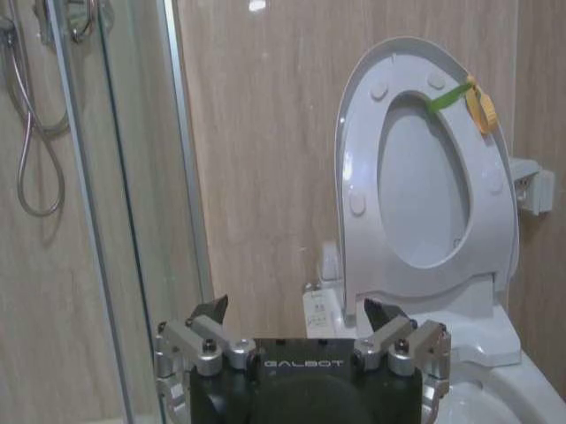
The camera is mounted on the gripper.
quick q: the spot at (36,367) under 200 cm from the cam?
yes
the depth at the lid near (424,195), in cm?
68.9 cm
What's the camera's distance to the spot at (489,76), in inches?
37.1 in
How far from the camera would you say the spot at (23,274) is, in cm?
99.6 cm
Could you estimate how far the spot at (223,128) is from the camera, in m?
0.949 m
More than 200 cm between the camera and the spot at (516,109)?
no
